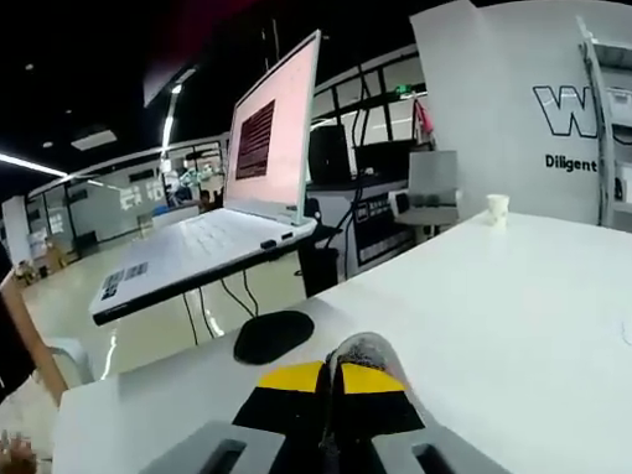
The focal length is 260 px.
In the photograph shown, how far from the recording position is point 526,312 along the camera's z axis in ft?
0.803

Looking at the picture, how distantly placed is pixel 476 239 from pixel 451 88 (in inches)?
86.85

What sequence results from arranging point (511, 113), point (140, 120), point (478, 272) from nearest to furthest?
point (478, 272) → point (511, 113) → point (140, 120)

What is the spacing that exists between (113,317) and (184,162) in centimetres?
625.9

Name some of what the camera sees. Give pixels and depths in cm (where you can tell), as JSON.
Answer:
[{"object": "grey towel", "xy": [361, 349]}, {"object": "white table", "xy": [532, 318], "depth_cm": 22.9}, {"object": "black mouse", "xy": [273, 336], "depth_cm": 28.1}, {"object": "small white cup", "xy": [496, 208], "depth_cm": 57.3}, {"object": "open laptop", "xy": [241, 201], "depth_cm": 44.4}]

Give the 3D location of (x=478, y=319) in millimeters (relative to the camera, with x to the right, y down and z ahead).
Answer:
(199, 101, 263)

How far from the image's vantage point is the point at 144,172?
492.8 centimetres

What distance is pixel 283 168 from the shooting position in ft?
1.015

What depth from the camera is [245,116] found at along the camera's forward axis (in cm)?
45.0

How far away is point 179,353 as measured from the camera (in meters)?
0.285

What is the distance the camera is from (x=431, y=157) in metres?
1.992

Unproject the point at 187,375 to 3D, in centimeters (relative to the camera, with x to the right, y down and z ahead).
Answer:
(-14.8, 15.7, 24.3)

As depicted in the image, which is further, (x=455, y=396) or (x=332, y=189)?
(x=332, y=189)

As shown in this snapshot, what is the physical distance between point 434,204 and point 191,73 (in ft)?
6.932

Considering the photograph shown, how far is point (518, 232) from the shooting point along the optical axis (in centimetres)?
52.6

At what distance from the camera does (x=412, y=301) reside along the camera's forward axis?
34.0cm

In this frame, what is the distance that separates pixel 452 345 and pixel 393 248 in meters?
2.091

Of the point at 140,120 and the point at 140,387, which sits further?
the point at 140,120
